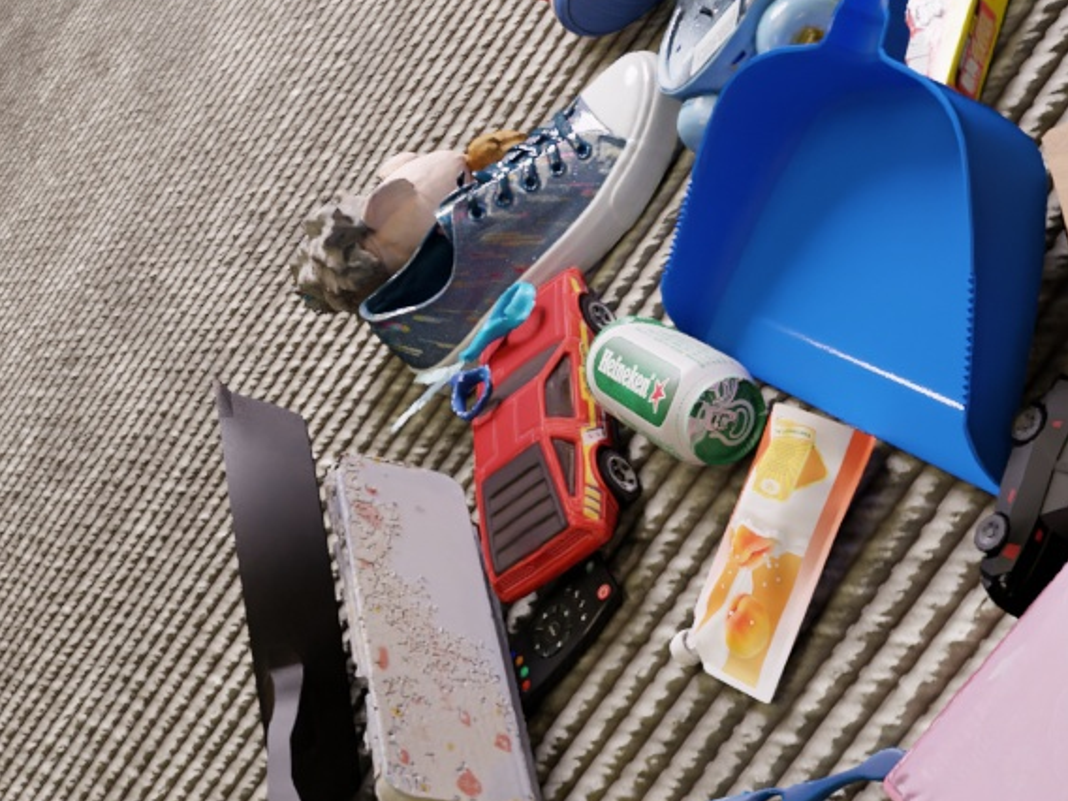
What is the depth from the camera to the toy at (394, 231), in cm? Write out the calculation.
Edges: (317, 311), (514, 129)
Actual size parallel to the image plane ≈ 16.2 cm
Size in pixels = sqrt((514 - 317)^2 + (311 - 129)^2) = 268 px
Focal length ≈ 1730 px
Distance from the camera = focal length * actual size / size in pixels = 1730 * 16.2 / 268 = 104.6 cm
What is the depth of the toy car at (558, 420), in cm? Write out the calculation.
Edges: (539, 285), (598, 551)
Actual size parallel to the image plane ≈ 14.1 cm
Size in pixels = sqrt((598 - 539)^2 + (551 - 285)^2) = 272 px
Distance from the camera = focal length * actual size / size in pixels = 1730 * 14.1 / 272 = 89.7 cm
